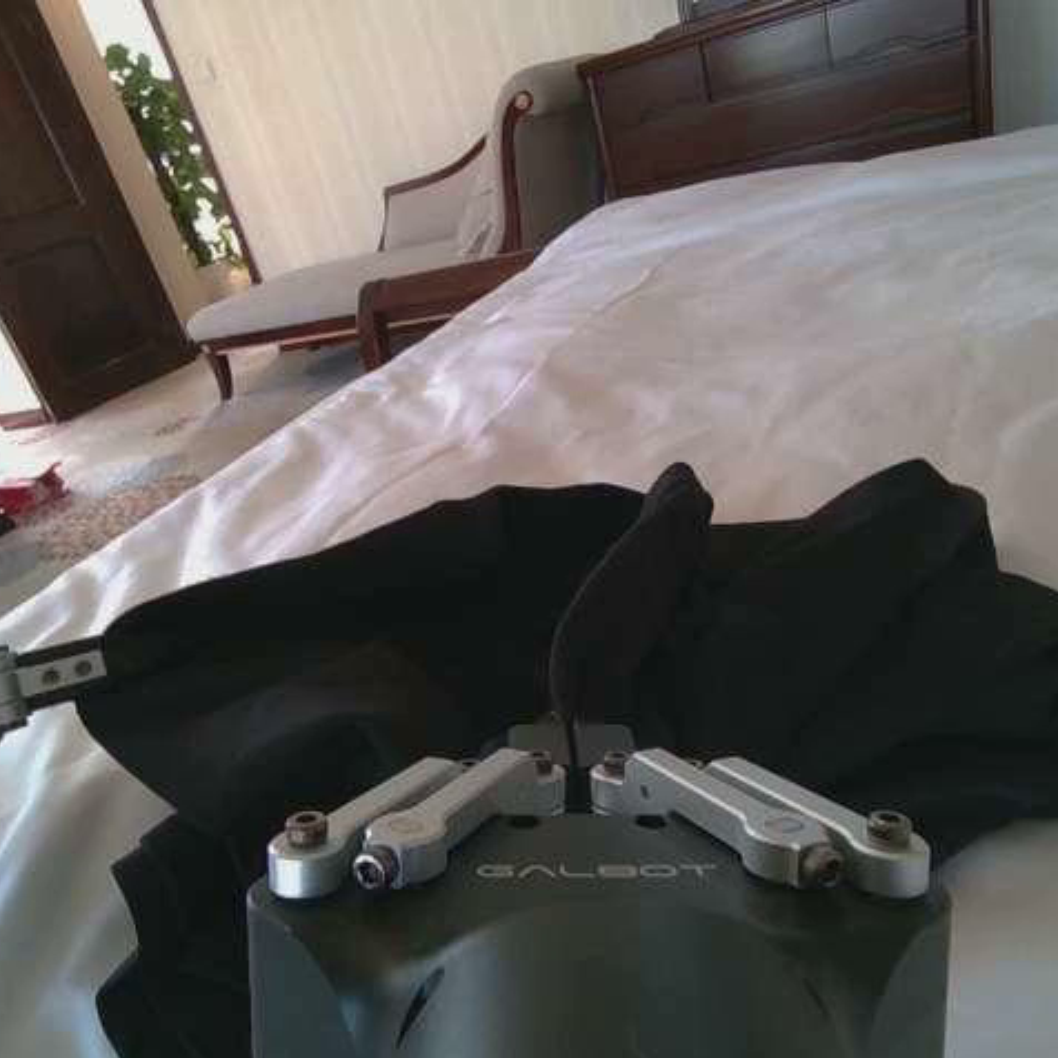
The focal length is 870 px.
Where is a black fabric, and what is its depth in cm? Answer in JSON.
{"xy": [852, 645], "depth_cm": 28.4}
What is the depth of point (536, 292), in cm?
103.8
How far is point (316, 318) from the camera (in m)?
3.351
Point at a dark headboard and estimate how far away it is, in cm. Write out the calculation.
Pixel: (779, 83)
Edges: (596, 113), (989, 51)
Apparent size = sqrt((989 - 596)^2 + (113 - 51)^2) = 398 px
True size: about 111.7 cm
Distance = focal length * true size / apparent size = 870 * 111.7 / 398 = 244.2 cm
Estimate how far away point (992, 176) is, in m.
0.883
